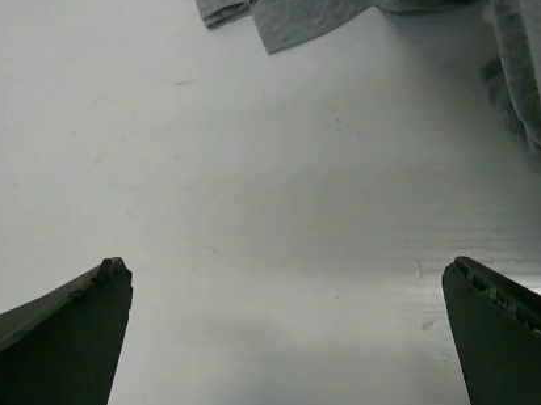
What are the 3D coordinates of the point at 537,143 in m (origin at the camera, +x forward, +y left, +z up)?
(0.181, -0.096, 0.021)

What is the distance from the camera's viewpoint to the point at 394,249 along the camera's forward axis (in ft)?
0.69

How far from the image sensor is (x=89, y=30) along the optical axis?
328mm

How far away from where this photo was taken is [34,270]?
29.4 cm

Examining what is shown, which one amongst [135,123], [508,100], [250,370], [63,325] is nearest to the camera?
[63,325]

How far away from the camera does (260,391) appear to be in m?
0.22

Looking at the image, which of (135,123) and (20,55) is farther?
(20,55)

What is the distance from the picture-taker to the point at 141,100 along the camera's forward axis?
0.963 ft

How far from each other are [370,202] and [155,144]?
125mm

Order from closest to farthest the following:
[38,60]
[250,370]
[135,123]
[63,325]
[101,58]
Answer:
[63,325], [250,370], [135,123], [101,58], [38,60]

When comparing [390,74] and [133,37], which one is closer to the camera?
[390,74]

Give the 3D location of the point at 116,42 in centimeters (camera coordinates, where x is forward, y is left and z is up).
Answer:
(31.5, 9.4, 9.8)

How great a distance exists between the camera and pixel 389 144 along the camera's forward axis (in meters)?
0.22

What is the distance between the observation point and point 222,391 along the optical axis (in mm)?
229

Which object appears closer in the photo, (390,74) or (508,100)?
(508,100)

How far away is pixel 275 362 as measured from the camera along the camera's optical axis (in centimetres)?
22.2

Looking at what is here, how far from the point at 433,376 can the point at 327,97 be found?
13.0 centimetres

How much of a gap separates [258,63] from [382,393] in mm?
168

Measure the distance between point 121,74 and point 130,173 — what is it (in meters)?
0.07

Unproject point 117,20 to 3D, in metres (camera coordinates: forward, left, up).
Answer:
(0.320, 0.095, 0.113)

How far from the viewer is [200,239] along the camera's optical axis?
0.25 meters

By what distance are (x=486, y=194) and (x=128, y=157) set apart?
18.6cm

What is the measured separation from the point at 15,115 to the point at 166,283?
0.557 feet
